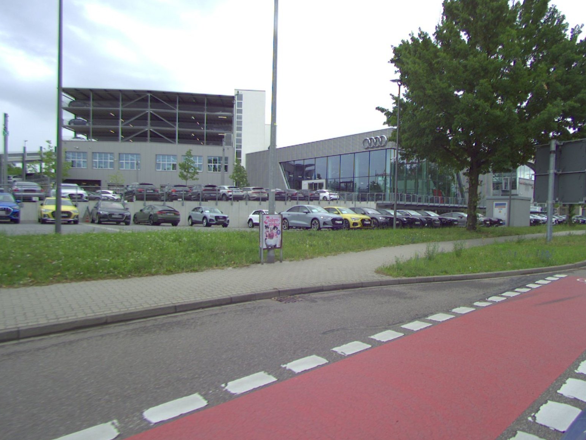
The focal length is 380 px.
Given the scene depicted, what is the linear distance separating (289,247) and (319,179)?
46.9 m

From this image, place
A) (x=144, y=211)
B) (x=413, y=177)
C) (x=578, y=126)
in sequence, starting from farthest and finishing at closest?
(x=413, y=177) → (x=144, y=211) → (x=578, y=126)

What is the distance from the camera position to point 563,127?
19672 mm

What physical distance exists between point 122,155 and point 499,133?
228ft

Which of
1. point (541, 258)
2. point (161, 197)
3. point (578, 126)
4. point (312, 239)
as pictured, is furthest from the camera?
point (161, 197)

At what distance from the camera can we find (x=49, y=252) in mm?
7455

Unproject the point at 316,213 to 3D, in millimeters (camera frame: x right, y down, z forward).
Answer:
(1231, -334, 20232)

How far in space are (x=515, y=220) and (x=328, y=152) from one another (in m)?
28.9

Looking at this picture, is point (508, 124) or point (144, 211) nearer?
point (508, 124)

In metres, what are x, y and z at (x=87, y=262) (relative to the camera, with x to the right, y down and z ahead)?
(-4.21, 0.84, 7.77)

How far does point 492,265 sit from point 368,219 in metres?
11.5

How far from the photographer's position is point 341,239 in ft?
48.3

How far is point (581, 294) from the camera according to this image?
7.35 metres

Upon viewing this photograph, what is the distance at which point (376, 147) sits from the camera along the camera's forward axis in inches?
1954

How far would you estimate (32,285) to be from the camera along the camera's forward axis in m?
6.69

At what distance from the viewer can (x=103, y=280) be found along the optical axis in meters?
7.35

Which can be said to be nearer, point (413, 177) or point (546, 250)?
point (546, 250)

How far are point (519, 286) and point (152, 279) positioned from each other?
7.71 metres

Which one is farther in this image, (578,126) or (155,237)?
(578,126)

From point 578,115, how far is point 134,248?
20.4 metres

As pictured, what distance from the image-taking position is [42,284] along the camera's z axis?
6.79m

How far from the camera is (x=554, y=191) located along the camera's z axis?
17103 mm

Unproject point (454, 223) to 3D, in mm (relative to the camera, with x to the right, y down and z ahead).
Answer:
(11821, 237, 27625)
